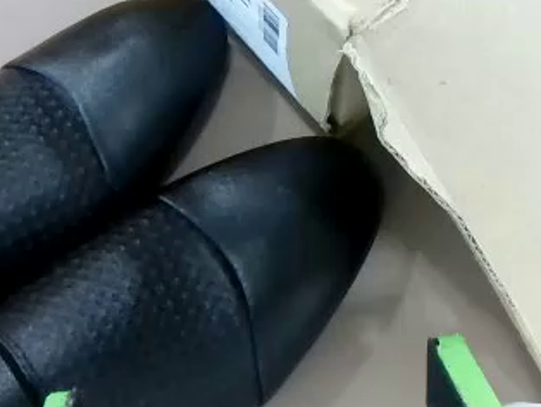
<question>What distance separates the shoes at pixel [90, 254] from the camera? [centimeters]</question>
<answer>Roughly 20.7 cm.</answer>
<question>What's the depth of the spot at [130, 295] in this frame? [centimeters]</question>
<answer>Roughly 19.9 cm.</answer>
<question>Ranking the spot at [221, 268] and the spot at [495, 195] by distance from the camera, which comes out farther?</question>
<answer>The spot at [221, 268].</answer>
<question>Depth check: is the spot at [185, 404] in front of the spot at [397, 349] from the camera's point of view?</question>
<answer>Yes.</answer>
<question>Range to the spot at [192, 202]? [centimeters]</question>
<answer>Roughly 21.7 cm.</answer>
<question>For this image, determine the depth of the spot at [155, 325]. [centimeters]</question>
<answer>Roughly 19.9 cm.</answer>
